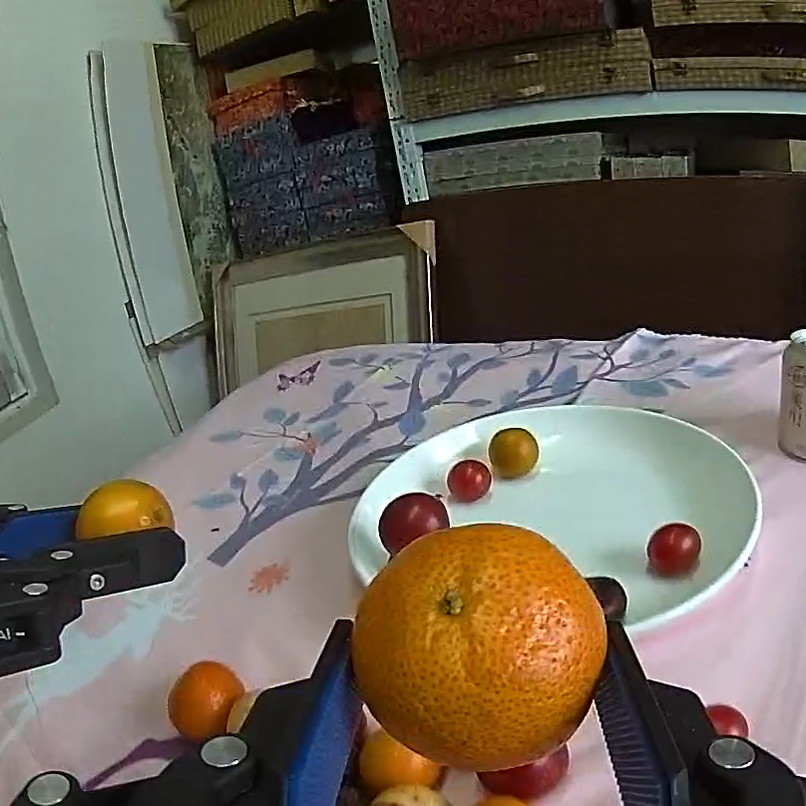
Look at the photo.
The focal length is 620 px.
[request] Determine the physical width of the orange fruit at (x=479, y=635).
[reply] 0.043 metres
[request] What is the distance between the camera and the orange fruit at (x=479, y=635)?
[reply] 0.094 metres
